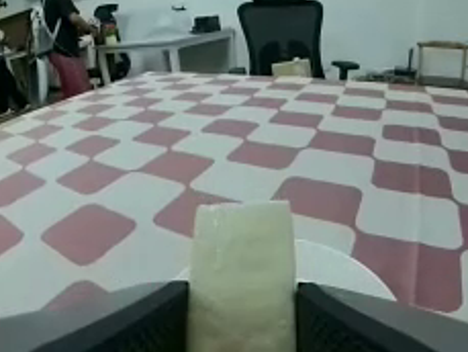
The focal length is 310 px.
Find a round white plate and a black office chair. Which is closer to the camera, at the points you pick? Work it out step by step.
Round white plate: at (354, 277), depth ≈ 19.1 cm
Black office chair: at (278, 25), depth ≈ 180.5 cm
Compare the depths: 19.1 < 180.5
Answer: round white plate
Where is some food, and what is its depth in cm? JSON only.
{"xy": [240, 265], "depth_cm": 9.6}
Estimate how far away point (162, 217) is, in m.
0.285
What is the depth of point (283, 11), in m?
1.801
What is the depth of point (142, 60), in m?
3.850
